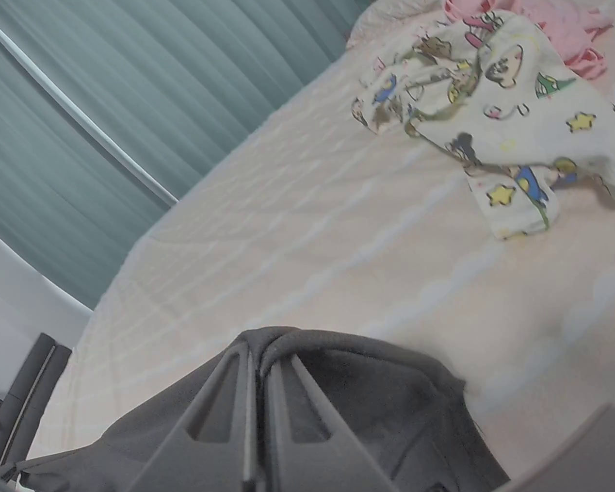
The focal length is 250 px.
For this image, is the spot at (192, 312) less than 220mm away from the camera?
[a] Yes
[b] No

b

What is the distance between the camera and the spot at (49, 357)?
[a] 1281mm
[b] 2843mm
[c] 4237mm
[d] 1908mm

a

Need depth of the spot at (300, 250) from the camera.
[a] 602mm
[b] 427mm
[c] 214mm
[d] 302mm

d

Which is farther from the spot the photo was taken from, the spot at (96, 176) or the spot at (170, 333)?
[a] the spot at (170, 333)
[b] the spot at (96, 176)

b

